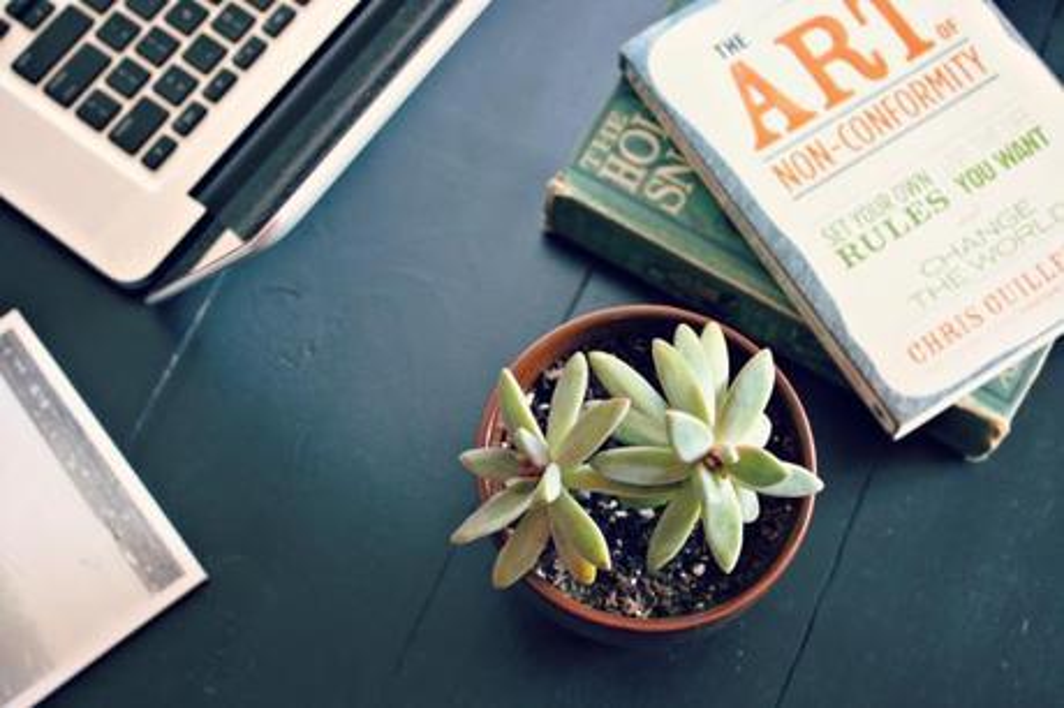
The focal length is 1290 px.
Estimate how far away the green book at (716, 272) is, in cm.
68.3
